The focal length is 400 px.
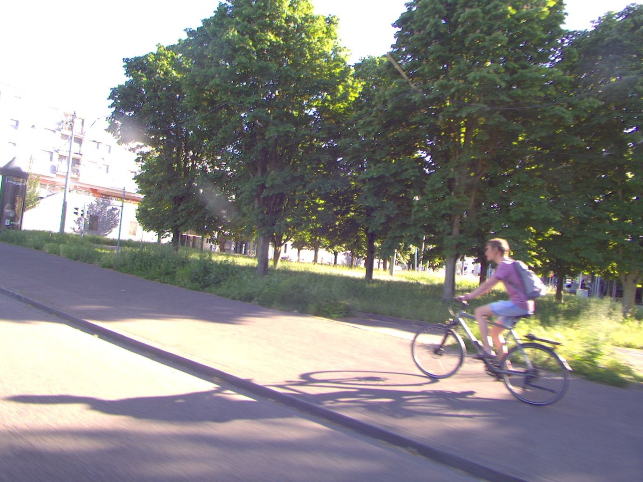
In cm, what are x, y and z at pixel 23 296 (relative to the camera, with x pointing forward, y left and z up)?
(748, 584, -104)

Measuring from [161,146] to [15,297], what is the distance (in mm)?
17759

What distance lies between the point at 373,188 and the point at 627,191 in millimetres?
10911

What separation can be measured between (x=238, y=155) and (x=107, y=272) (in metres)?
7.71

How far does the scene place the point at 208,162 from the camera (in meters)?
25.7

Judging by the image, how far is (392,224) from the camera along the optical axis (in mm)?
16476

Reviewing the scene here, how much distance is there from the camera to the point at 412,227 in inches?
637

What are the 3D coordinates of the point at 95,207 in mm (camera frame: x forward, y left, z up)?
(53411, 31205, 4441)

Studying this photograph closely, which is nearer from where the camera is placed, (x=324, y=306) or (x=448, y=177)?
(x=324, y=306)

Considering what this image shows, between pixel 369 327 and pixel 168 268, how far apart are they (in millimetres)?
6871

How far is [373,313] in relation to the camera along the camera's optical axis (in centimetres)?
1239

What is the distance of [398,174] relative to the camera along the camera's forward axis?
16110 millimetres

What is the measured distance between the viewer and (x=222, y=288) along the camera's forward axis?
1106cm

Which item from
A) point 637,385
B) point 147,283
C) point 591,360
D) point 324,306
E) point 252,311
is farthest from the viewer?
point 147,283

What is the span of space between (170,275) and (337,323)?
6.25 meters

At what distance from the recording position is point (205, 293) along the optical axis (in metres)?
10.6

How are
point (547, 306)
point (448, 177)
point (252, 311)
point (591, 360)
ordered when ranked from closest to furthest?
point (547, 306), point (591, 360), point (252, 311), point (448, 177)

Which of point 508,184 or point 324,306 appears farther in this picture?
point 508,184

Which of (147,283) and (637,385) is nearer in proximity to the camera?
(637,385)

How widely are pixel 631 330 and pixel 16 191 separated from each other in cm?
3326

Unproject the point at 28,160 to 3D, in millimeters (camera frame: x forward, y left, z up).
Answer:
(49898, 37871, 10076)

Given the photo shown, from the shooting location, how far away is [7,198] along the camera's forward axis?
24.9 meters

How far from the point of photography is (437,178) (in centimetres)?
1500
